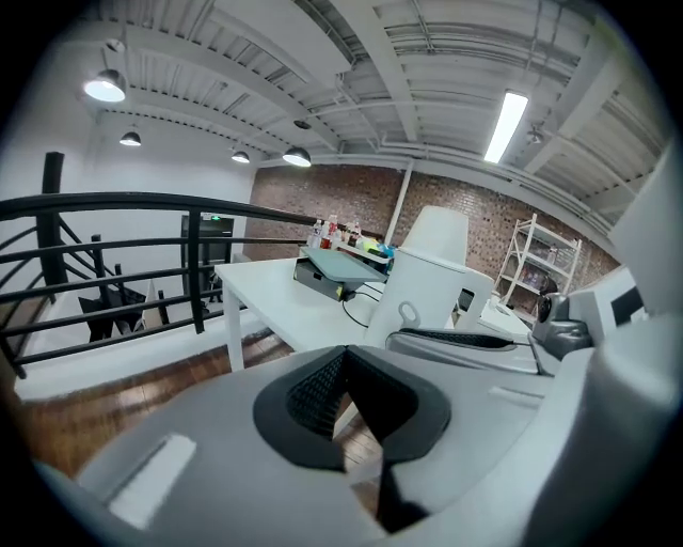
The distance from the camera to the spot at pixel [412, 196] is 2.8m.
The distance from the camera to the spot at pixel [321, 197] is 3.9m.
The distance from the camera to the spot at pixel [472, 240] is 2.4m.
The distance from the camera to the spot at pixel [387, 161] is 2.9m.
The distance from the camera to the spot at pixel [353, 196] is 3.5m.
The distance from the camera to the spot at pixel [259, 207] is 1.0m.
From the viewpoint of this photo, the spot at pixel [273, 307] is 0.4m away.
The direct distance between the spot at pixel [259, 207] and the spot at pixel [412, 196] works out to 2.8m.
